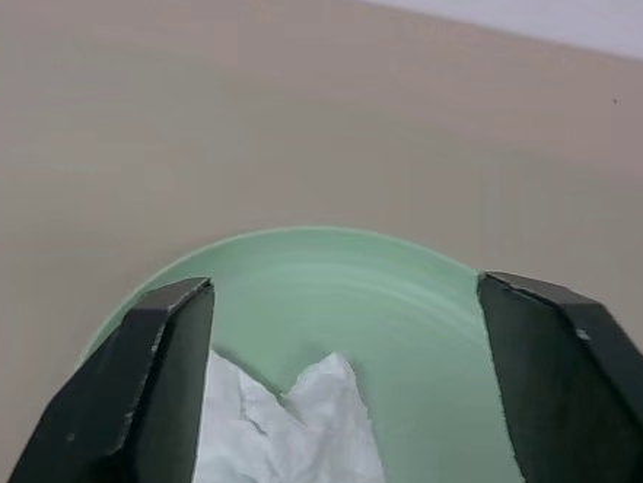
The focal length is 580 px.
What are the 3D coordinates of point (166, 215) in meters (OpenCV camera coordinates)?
(-0.075, -0.013, 0.278)

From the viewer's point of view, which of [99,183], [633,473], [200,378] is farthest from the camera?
[99,183]

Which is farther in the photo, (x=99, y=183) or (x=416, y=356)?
(x=99, y=183)

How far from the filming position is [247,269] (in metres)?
0.255

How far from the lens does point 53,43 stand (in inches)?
15.78

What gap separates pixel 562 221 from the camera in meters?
0.314

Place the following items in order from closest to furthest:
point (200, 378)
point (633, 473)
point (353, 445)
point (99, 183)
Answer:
point (633, 473)
point (200, 378)
point (353, 445)
point (99, 183)

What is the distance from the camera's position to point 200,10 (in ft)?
1.522

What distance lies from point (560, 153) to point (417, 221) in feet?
0.400

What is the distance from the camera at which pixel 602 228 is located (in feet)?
1.030

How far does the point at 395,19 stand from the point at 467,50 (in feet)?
0.213

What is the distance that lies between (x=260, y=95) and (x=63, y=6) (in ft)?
0.683

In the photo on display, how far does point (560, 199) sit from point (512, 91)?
0.117m

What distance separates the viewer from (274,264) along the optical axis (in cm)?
25.7

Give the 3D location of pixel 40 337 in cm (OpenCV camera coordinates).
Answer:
(-11.2, 3.8, 22.2)

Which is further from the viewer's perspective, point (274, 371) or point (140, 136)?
point (140, 136)

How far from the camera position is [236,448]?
195 millimetres

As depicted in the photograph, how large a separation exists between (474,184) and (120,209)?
19.2cm

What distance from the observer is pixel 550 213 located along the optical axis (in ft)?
1.042

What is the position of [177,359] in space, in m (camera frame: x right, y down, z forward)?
(-0.019, 0.015, 0.074)

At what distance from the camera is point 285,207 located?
0.959 feet

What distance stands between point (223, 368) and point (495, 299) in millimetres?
141

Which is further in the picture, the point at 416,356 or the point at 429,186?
the point at 429,186
